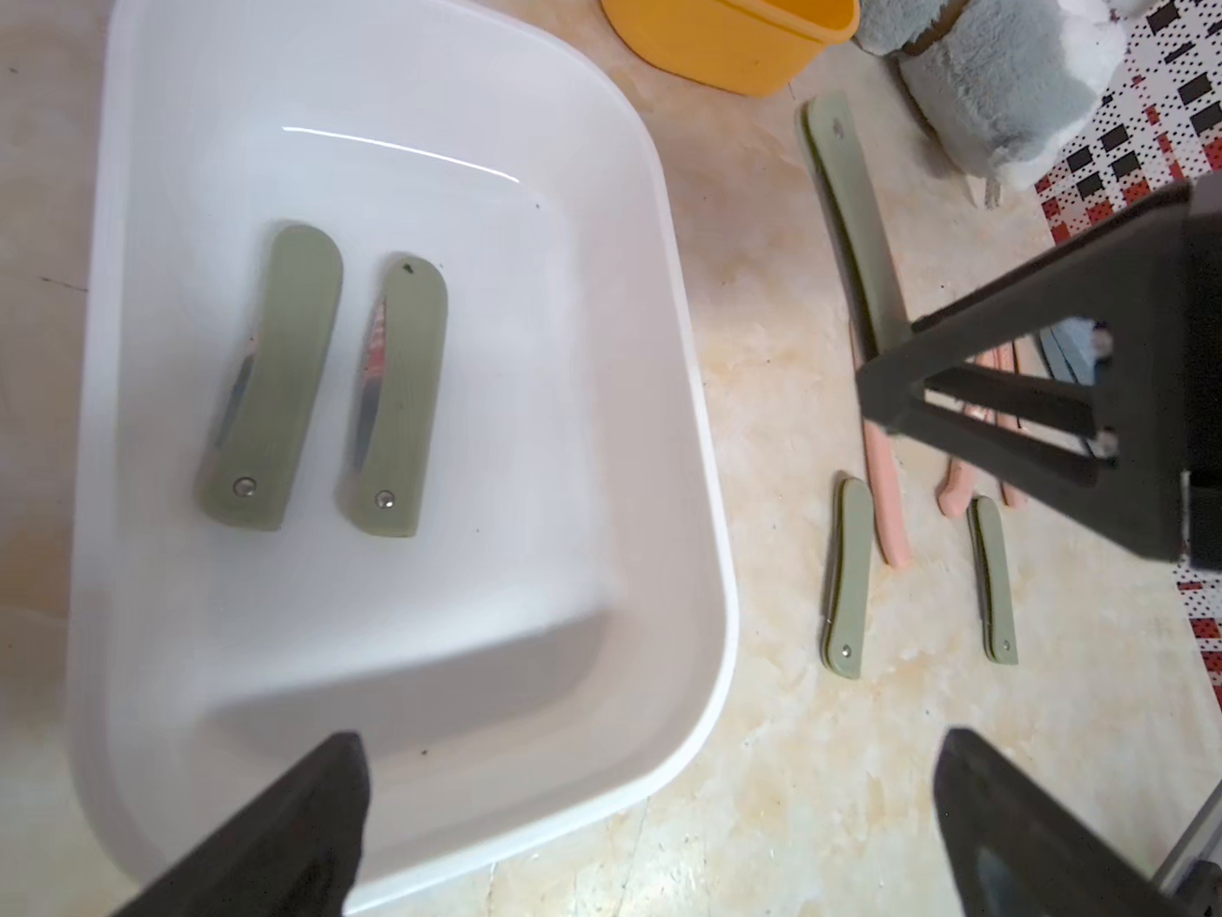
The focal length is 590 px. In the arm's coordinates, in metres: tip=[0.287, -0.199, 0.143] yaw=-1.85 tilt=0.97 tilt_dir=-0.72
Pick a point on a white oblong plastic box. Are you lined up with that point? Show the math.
White oblong plastic box: at (520, 647)
Going straight down, the gripper lands at: (443, 716)
Gap right in the image: about 0.026 m
Gap up in the image: about 0.022 m
Image right, in the arm's axes = (cos(yaw), sin(yaw)) = (cos(-1.85), sin(-1.85)) = (-0.276, -0.961)
Image up, in the arm's axes = (-sin(yaw), cos(yaw)) = (0.961, -0.276)
Move = gap right * image right + gap up * image up = 0.026 * (-0.276, -0.961) + 0.022 * (0.961, -0.276) = (0.014, -0.031) m
New position = tip + move = (0.287, -0.199) + (0.014, -0.031) = (0.301, -0.230) m
Distance to move = sqrt(0.014^2 + (-0.031)^2) = 0.034 m
Lined up (within 0.02 m)? 0.034 >= 0.02, so no
